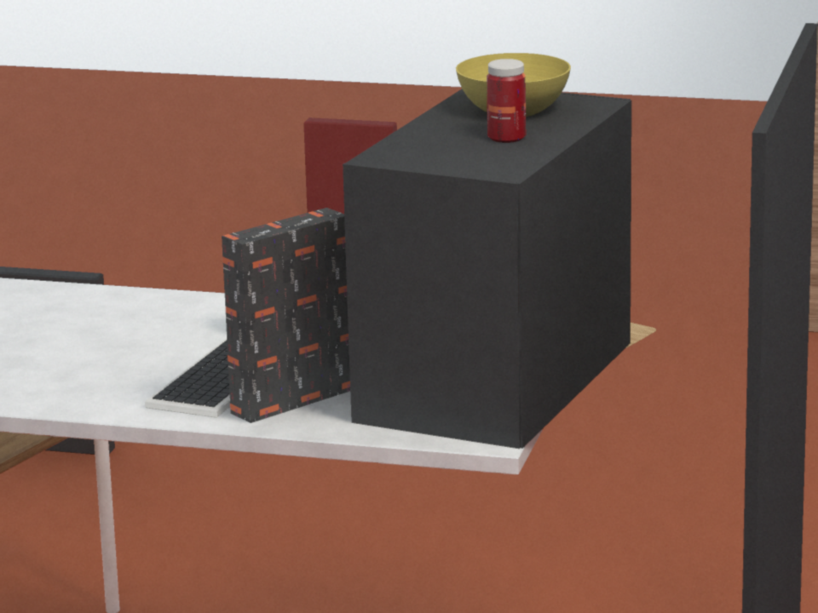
How far off is the box at (286, 314) from the jar at (506, 100)?

0.49m

i need the depth for the spot at (544, 404)

4.22m

Could you tell me how far apart the spot at (53, 224) and the spot at (774, 409) really are?

4.07m

For this image, is the jar at (506, 100) less than 3m away from the camera?

no

What's the z-distance of the spot at (642, 206) from the camera?

7.91m

distance the spot at (544, 404) and the spot at (642, 206)

3.75m

